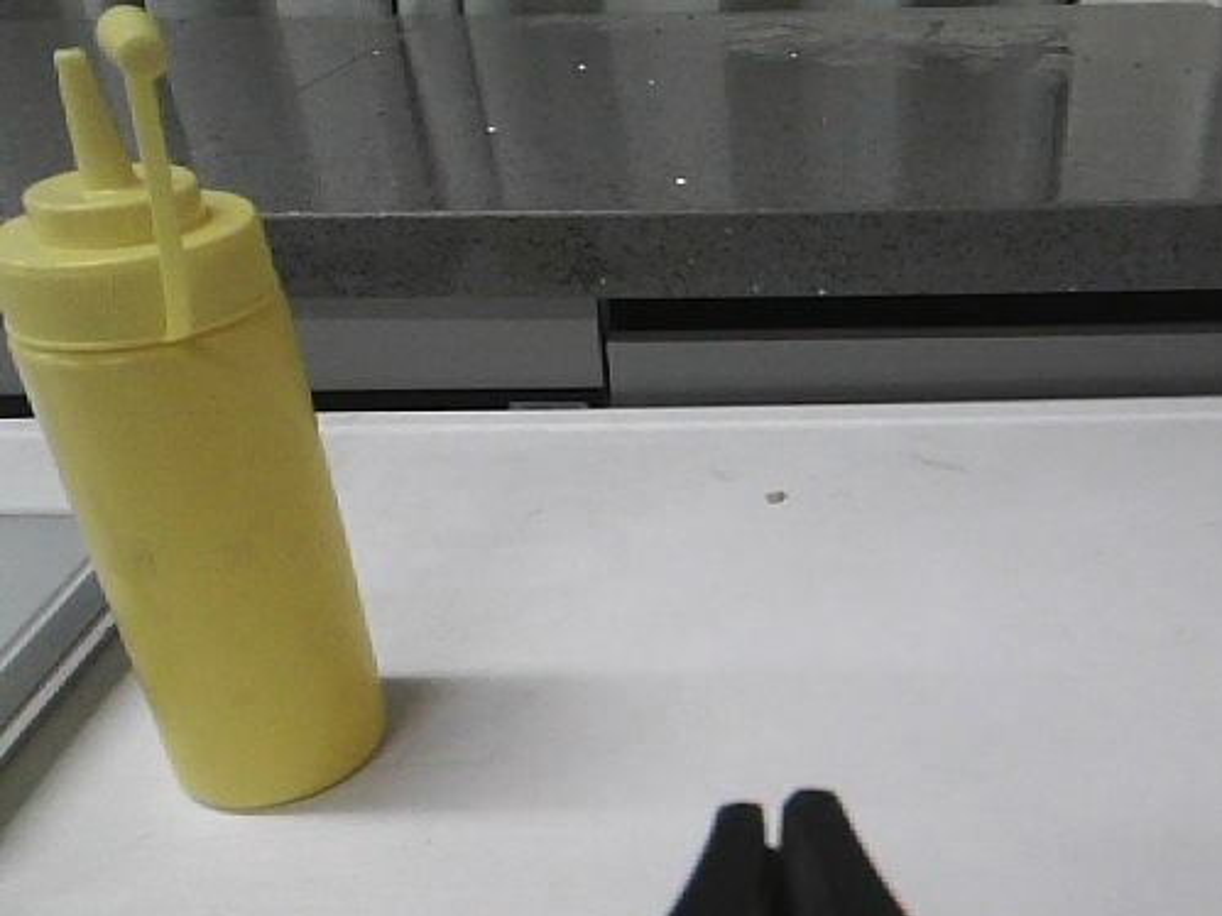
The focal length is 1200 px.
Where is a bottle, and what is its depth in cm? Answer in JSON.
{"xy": [150, 329], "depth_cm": 27.6}
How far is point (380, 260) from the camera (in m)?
0.540
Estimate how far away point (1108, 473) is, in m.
0.517
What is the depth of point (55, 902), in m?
0.324
